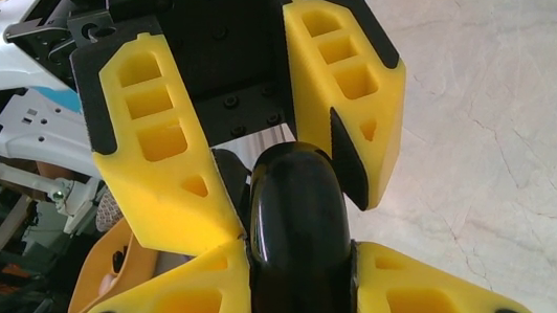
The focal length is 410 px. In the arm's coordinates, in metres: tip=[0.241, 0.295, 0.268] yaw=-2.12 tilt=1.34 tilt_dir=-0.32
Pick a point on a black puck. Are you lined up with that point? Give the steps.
Black puck: pixel (297, 205)
Where the gripper would land if lowered straight down: (304, 266)
Offset right in the picture ≈ 0.015 m
Offset up in the picture ≈ 0.002 m
Picture right, in the arm's axes = (cos(yaw), sin(yaw)) = (cos(-2.12), sin(-2.12)) = (-0.522, -0.853)
Picture up, in the arm's axes = (-sin(yaw), cos(yaw)) = (0.853, -0.522)
Move = offset right · picture right + offset up · picture up = 0.015 · (-0.522, -0.853) + 0.002 · (0.853, -0.522) = (-0.006, -0.014) m
New position = tip + move = (0.241, 0.295) + (-0.006, -0.014) = (0.235, 0.281) m
Distance to move = √((-0.006)² + (-0.014)²) = 0.015 m
Lined up (within 0.02 m)? 0.015 < 0.02, so yes
